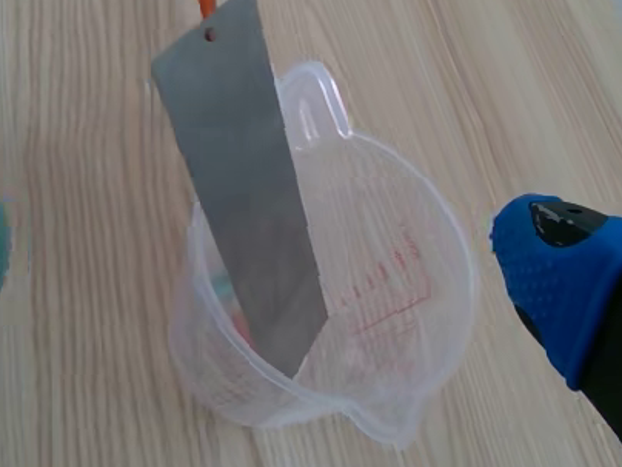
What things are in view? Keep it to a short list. Clear measuring jug, flat grey metal piece, blue and black gripper finger, wood-grain surface
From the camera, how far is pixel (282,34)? 32.9 centimetres
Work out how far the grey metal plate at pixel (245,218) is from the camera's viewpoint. 18.1 centimetres
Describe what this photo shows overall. A clear plastic measuring jug with red markings sits on a light wood-grain surface, with a flat grey metal blade or plate leaning in it. A blue and black gripper finger reaches in from the right, and a bit of something teal shows at the left edge.
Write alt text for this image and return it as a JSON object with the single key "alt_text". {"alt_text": "A flat grey metal piece resting in a clear plastic measuring jug on a wood-grain surface, with a blue and black gripper finger at the right."}
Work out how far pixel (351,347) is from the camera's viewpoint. 26.7 centimetres
